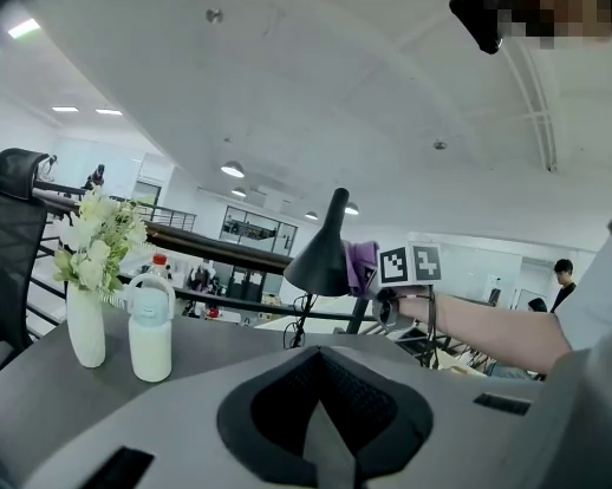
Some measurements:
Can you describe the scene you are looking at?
I see a dark table in a bright, open indoor space, with a vase of pale flowers, a container with a handle and a desk lamp on it. An arm reaches in from the right, with black-and-white square markers near the hand and a cloth beside the lamp. Railings, ceiling lights and a few people are visible in the background.
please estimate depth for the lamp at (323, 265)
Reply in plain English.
The lamp at (323, 265) sits 0.35 m from the camera.
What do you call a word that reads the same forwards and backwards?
A word that reads the same in both directions is called a palindrome.
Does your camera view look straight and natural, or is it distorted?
The view is tilted and has a wide-angle distortion that bends straight lines.
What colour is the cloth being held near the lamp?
The cloth is purple.
